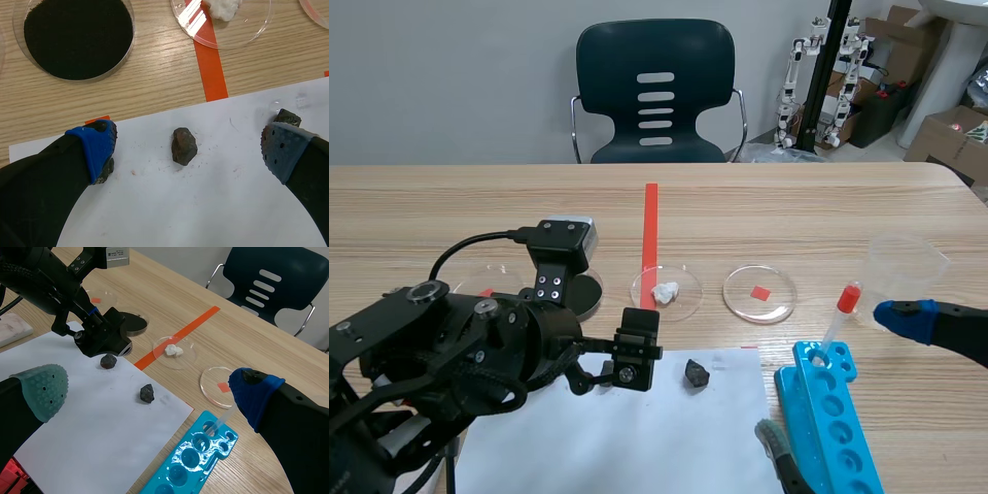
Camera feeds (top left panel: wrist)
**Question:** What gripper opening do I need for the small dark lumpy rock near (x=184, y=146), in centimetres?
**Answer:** 2.1 centimetres

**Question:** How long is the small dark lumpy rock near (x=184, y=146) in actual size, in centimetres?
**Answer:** 3.0 centimetres

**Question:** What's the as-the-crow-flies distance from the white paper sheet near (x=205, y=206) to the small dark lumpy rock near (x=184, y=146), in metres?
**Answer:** 0.061 metres

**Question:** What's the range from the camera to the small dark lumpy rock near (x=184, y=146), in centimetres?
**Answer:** 15.0 centimetres

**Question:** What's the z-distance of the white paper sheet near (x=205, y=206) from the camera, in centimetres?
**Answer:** 17.2 centimetres

